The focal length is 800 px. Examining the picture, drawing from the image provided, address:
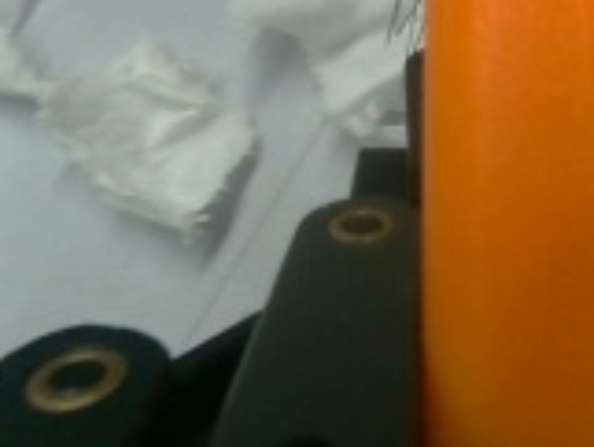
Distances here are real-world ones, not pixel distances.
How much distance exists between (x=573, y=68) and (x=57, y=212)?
155 mm

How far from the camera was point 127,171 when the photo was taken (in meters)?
0.191

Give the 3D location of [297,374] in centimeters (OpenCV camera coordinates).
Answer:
(0.0, 1.2, 6.6)

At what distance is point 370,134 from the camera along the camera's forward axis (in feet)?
0.596

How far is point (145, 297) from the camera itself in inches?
7.41

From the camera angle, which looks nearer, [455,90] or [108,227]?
[455,90]

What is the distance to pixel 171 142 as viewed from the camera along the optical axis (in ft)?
0.628

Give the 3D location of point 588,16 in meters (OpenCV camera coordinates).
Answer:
(0.025, -0.018, 0.064)

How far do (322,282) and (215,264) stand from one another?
111mm

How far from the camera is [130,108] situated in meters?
0.196

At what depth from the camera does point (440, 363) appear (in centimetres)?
6.6

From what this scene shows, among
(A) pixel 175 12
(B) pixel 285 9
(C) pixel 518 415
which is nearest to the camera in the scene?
(C) pixel 518 415

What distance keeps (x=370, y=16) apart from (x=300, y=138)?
0.033 m

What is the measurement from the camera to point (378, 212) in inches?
3.49

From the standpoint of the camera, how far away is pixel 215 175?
18.7 centimetres

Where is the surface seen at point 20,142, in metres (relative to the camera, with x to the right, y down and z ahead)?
(-0.063, -0.019, 0.204)

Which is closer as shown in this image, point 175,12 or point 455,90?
point 455,90

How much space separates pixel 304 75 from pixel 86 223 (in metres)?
0.060

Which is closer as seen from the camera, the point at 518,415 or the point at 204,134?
the point at 518,415

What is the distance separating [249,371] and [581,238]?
0.094ft

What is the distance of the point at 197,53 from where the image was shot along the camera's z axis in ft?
0.659

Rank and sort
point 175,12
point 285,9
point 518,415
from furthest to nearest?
point 175,12
point 285,9
point 518,415
